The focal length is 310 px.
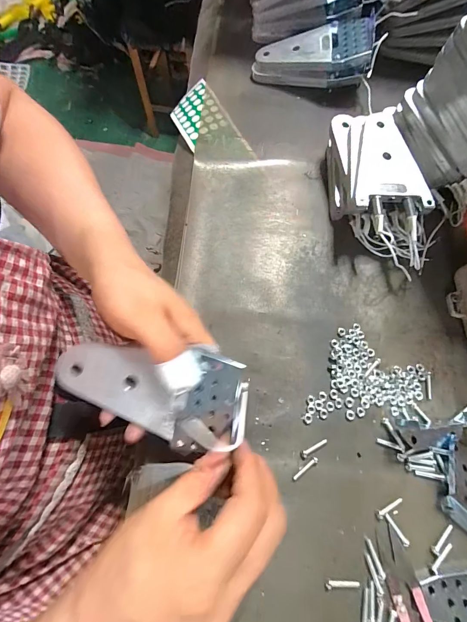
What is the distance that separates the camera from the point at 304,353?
0.277 m

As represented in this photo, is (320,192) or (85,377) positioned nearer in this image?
(85,377)

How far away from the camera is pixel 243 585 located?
16.9 cm

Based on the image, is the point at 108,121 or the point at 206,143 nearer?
the point at 206,143

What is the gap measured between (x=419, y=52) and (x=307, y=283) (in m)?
0.373

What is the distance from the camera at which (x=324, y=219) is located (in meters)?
0.319

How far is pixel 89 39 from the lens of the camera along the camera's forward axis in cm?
131.3

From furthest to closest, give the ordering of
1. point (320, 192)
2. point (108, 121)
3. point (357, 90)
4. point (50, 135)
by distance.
point (108, 121), point (357, 90), point (320, 192), point (50, 135)

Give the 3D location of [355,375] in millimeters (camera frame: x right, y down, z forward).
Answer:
(106, 53, 270)

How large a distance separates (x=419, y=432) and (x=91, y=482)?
28.6 cm

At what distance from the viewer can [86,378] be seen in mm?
221

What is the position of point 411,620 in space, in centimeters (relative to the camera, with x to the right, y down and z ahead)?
(12.2, 20.5, 22.9)

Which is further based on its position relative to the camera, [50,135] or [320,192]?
[320,192]

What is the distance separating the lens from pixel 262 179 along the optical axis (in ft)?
1.052

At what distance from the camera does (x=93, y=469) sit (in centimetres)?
30.6

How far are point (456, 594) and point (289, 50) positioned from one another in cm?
53.2

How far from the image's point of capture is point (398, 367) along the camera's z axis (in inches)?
10.72

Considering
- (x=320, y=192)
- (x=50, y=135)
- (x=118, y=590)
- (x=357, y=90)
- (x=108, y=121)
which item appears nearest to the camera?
(x=118, y=590)

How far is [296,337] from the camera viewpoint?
0.280m

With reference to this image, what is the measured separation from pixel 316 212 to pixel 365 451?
0.227 meters

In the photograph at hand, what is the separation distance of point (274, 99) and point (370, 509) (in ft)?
1.417

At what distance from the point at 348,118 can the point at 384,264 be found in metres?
0.153

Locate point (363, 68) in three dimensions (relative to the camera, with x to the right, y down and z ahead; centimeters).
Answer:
(15.3, -28.5, 32.1)
